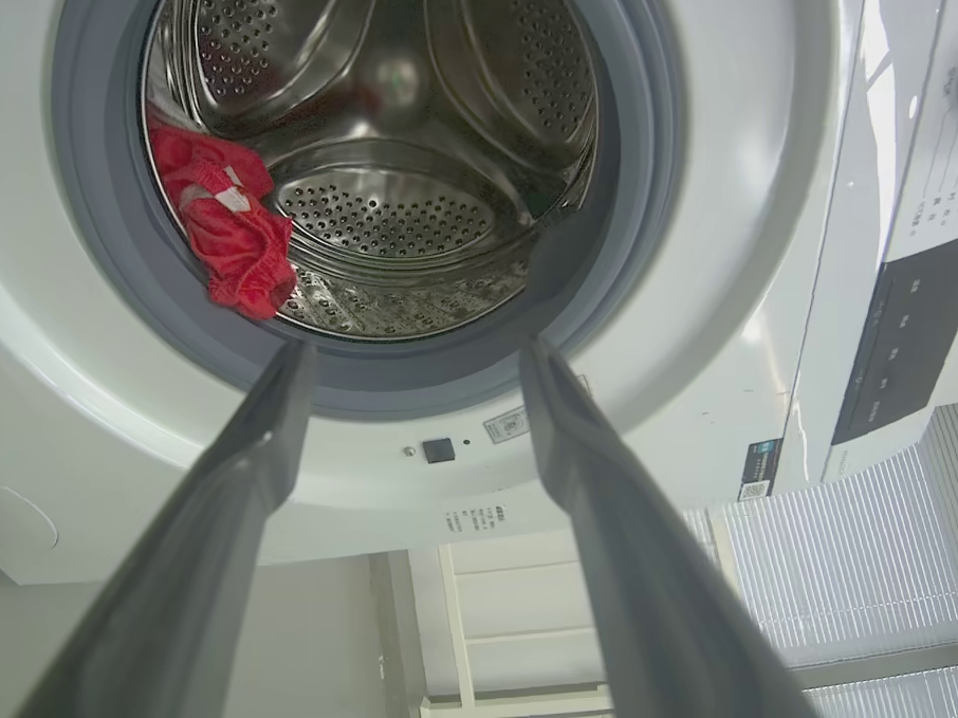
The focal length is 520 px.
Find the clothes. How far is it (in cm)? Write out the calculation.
Location: (226, 237)
Edge pixels: (197, 132), (274, 315)
Span in the image = √((274 − 197)² + (315 − 132)²) = 199 px
True span ≈ 16.2 cm
Depth = focal length × true span ÷ span in the image = 520 × 16.2 ÷ 199 = 42.3 cm
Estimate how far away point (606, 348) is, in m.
0.352
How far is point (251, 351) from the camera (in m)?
0.376
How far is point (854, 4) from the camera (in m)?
0.231
